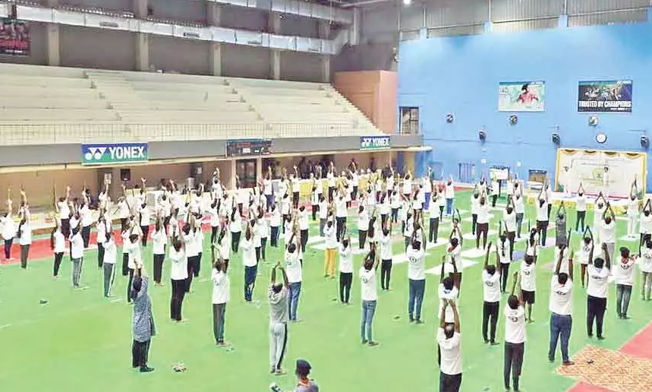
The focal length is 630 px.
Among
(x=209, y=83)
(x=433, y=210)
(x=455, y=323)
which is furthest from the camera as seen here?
(x=209, y=83)

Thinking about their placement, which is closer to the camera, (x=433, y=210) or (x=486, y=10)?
(x=433, y=210)

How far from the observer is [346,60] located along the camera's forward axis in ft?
138

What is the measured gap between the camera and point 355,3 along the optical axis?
3824 centimetres

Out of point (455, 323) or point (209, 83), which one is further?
point (209, 83)

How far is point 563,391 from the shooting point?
358 inches

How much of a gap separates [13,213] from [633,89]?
26.9 m

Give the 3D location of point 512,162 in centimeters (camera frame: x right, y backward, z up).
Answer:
(989, -3298, 175)

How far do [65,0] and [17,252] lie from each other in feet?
50.1

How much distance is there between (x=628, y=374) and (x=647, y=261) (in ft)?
12.8

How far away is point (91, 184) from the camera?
27.7 meters

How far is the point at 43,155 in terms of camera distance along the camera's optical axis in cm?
2216

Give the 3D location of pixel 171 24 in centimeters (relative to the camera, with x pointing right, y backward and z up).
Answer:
(-762, -3164, 850)

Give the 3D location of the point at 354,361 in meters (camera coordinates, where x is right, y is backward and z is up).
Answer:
(0.47, -10.40, -2.69)

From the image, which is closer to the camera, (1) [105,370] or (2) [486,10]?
(1) [105,370]

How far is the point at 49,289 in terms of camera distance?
1469 centimetres

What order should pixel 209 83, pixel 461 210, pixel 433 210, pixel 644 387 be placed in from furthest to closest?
1. pixel 209 83
2. pixel 461 210
3. pixel 433 210
4. pixel 644 387

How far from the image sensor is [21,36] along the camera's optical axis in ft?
93.0

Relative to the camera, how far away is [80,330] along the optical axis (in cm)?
1199

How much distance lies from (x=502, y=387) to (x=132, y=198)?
17.8 m

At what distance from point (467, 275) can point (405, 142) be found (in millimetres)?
20556

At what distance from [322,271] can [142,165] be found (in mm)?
15558

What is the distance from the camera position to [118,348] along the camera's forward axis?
11.1 meters
